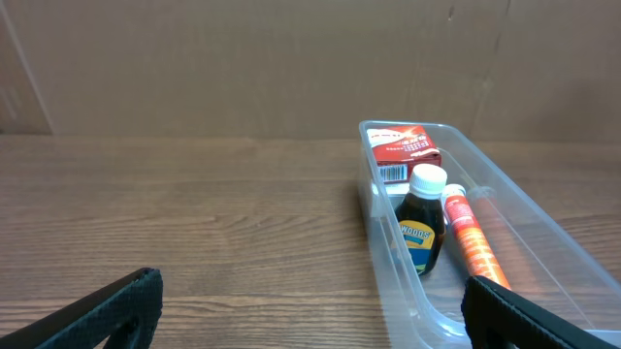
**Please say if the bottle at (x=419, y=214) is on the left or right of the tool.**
Right

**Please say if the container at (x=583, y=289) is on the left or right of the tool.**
Right

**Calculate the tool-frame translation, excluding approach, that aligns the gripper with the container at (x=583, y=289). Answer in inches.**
Right by 7.2 inches / down by 3.5 inches

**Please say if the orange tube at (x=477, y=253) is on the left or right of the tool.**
Right

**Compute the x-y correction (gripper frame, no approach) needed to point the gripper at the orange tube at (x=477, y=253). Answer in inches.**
Right by 6.4 inches / down by 5.1 inches

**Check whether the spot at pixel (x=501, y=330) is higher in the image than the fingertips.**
No

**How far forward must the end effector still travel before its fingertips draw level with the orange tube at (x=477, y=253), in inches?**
Roughly 6.7 inches

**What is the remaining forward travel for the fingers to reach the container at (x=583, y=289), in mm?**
Roughly 84 millimeters

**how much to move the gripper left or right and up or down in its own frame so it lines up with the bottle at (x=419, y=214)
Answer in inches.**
Right by 3.9 inches / down by 3.4 inches

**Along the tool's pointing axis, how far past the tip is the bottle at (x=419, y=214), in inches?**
Roughly 6.7 inches

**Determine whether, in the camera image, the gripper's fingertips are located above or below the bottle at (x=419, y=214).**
Below

